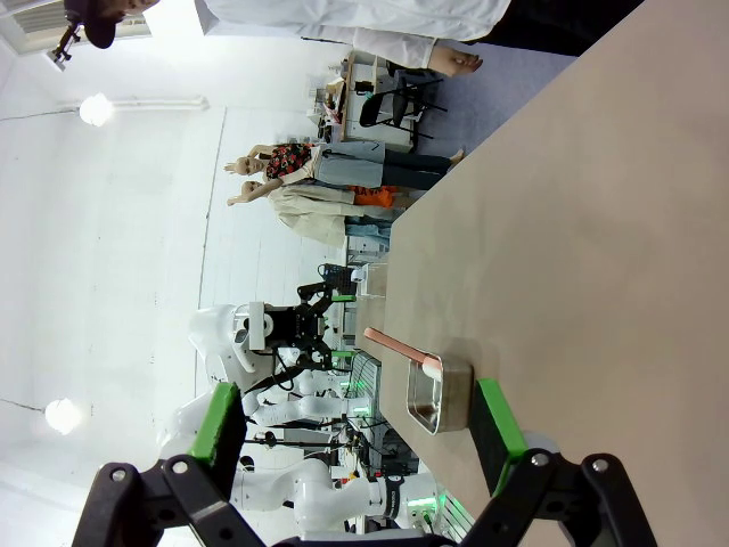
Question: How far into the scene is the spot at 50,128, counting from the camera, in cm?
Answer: 365.8

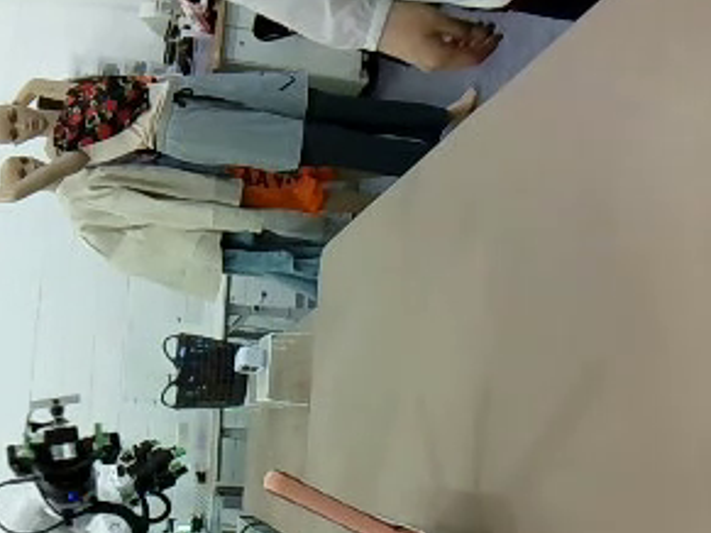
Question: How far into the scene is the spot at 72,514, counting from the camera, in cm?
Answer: 115.2

